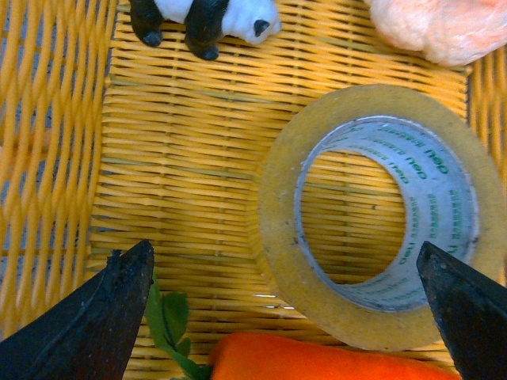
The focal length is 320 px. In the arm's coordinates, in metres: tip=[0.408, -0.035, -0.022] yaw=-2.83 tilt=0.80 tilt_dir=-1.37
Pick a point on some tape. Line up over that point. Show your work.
Tape: at (439, 164)
Spot straight below the gripper: (273, 256)
Error right in the image ≈ 0.078 m
Error up in the image ≈ 0.044 m
Image right, in the arm's axes = (cos(yaw), sin(yaw)) = (cos(-2.83), sin(-2.83)) = (-0.952, -0.307)
Image up, in the arm's axes = (-sin(yaw), cos(yaw)) = (0.307, -0.952)
Move = error right · image right + error up · image up = 0.078 · (-0.952, -0.307) + 0.044 · (0.307, -0.952) = (-0.061, -0.066) m
Target = tip + move = (0.408, -0.035) + (-0.061, -0.066) = (0.347, -0.101) m
Distance to move = √((-0.061)² + (-0.066)²) = 0.090 m
Lined up already (within 0.02 m)? 0.090 ≥ 0.02, so no
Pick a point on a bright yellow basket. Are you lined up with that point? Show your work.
Bright yellow basket: at (132, 142)
Spot straight below the gripper: (273, 256)
Error right in the image ≈ -0.067 m
Error up in the image ≈ 0.062 m
Image right, in the arm's axes = (cos(yaw), sin(yaw)) = (cos(-2.83), sin(-2.83)) = (-0.952, -0.307)
Image up, in the arm's axes = (-sin(yaw), cos(yaw)) = (0.307, -0.952)
Move = error right · image right + error up · image up = -0.067 · (-0.952, -0.307) + 0.062 · (0.307, -0.952) = (0.083, -0.038) m
Target = tip + move = (0.408, -0.035) + (0.083, -0.038) = (0.491, -0.073) m
Distance to move = √(0.083² + (-0.038)²) = 0.091 m
Lined up (within 0.02 m)? 0.091 ≥ 0.02, so no
